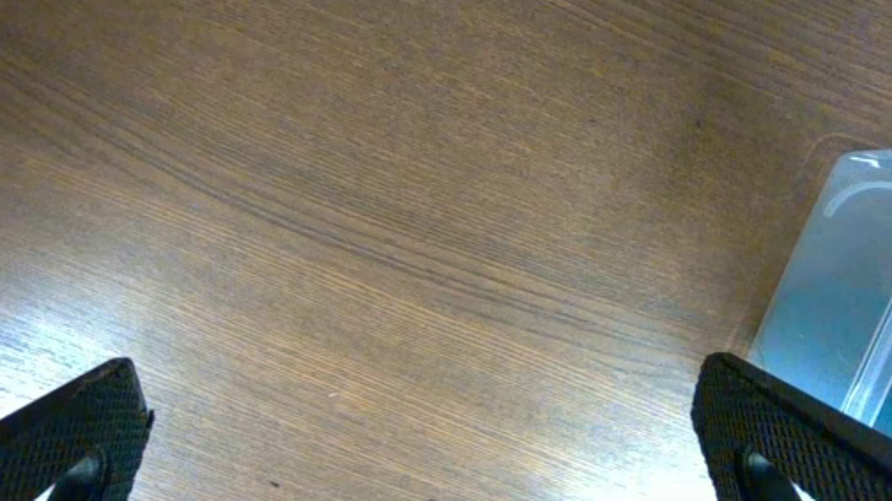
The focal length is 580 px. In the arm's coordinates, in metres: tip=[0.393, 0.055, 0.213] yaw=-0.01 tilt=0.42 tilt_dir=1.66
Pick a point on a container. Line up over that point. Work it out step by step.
Container: at (875, 331)
Spot straight below the gripper: (439, 227)
Offset right in the picture ~ 0.161 m
Offset up in the picture ~ -0.023 m
Picture right, in the arm's axes = (cos(yaw), sin(yaw)) = (cos(-0.01), sin(-0.01)) = (1.000, -0.010)
Picture up, in the arm's axes = (-sin(yaw), cos(yaw)) = (0.010, 1.000)
Move = offset right * picture right + offset up * picture up = 0.161 * (1.000, -0.010) + (-0.023) * (0.010, 1.000) = (0.161, -0.025) m
Target = tip + move = (0.393, 0.055) + (0.161, -0.025) = (0.554, 0.030) m
Length of the move = sqrt(0.161**2 + (-0.025)**2) = 0.163 m
Already lined up (within 0.02 m)? 0.163 >= 0.02, so no
